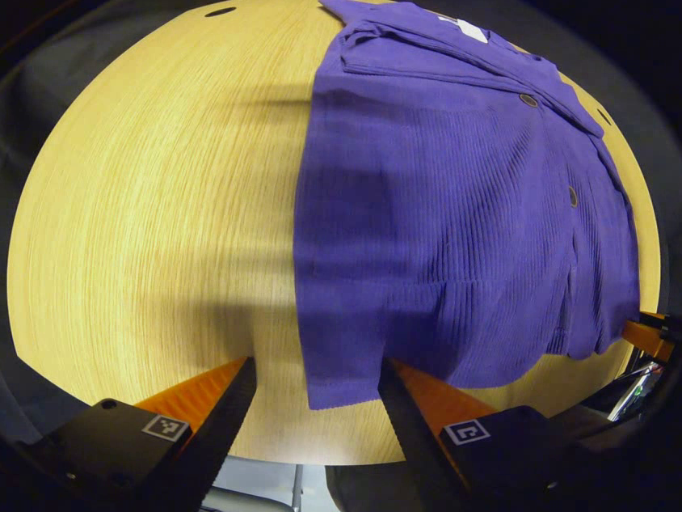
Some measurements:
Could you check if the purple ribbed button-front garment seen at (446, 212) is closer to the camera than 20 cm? Yes
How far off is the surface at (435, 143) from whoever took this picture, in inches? The depth is 6.0 in.
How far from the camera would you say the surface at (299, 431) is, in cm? Its depth is about 13.1 cm.
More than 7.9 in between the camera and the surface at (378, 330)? No
